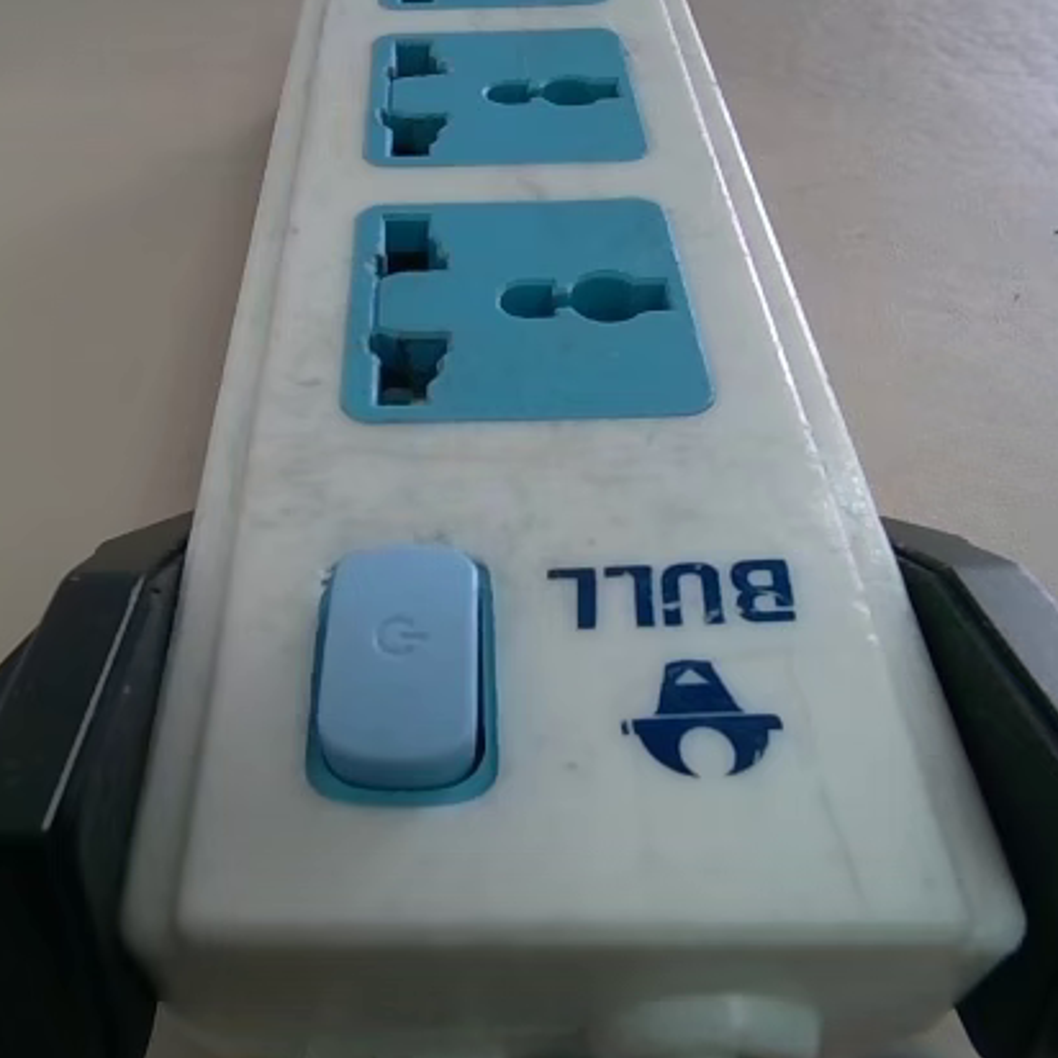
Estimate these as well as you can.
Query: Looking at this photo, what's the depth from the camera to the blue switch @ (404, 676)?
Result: 2.7 in.
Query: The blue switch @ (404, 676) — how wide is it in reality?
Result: 0.5 in.
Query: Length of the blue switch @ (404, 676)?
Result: 0.7 in.
